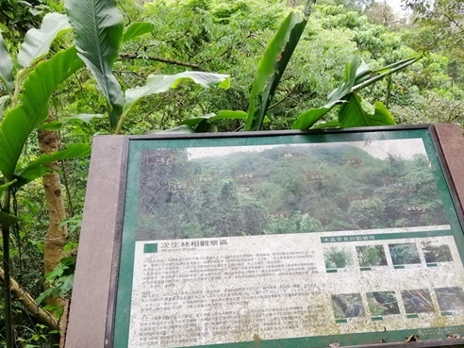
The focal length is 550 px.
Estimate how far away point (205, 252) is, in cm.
121.1
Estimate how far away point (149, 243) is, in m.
1.211
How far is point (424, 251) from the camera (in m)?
1.249
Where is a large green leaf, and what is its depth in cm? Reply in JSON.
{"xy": [31, 107], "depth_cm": 137.4}
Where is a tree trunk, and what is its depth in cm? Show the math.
Location: (53, 207)
Edges: (49, 117), (57, 306)
Apparent size = √((57 - 49)² + (306 - 117)²) = 189 px
Physical size ≈ 89.8 cm
Depth = focal length · physical size / apparent size = 550 · 89.8 / 189 = 261.3 cm
